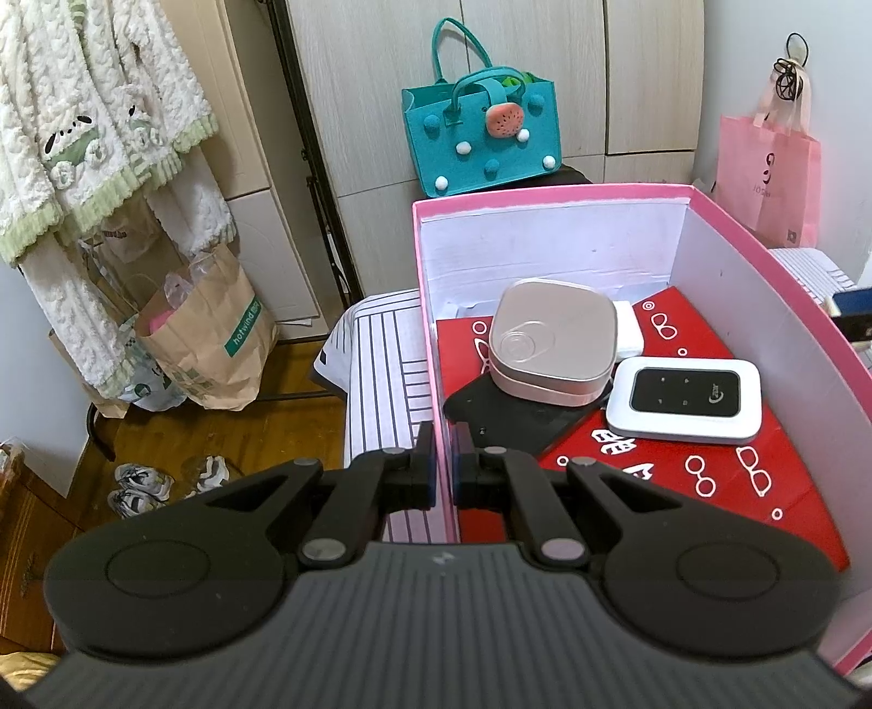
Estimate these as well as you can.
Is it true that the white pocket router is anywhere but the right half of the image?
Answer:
No
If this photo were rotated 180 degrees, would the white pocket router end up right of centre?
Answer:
No
